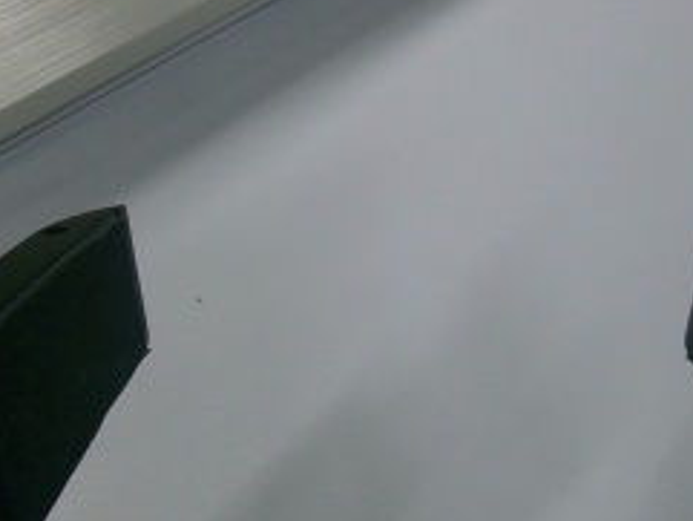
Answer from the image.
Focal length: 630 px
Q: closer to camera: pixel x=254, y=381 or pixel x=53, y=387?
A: Pixel x=53, y=387 is in front.
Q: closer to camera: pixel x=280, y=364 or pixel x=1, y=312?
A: Pixel x=1, y=312 is in front.
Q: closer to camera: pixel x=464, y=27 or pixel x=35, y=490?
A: Pixel x=35, y=490 is in front.
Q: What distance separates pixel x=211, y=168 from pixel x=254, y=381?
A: Close to 7.4 cm.
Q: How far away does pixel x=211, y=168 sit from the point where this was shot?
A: About 19.7 cm.
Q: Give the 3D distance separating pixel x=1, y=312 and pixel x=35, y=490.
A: Just about 2.2 cm.
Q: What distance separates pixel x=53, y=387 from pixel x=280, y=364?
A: About 8.3 cm apart.
